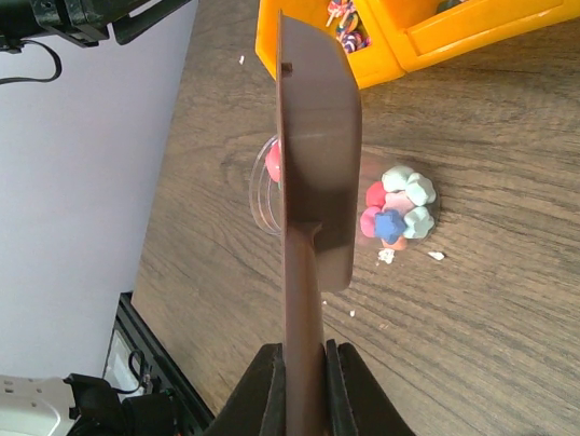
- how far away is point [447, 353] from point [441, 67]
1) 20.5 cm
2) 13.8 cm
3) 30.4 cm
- 1) 20.5 cm
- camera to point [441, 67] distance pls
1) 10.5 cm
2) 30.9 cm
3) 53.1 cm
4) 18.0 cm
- 2) 30.9 cm
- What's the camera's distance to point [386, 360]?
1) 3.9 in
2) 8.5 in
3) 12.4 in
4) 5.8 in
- 3) 12.4 in
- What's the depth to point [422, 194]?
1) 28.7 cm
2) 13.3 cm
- 1) 28.7 cm
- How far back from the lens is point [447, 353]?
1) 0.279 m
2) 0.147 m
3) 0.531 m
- 1) 0.279 m
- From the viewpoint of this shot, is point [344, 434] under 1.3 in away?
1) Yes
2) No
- 2) No
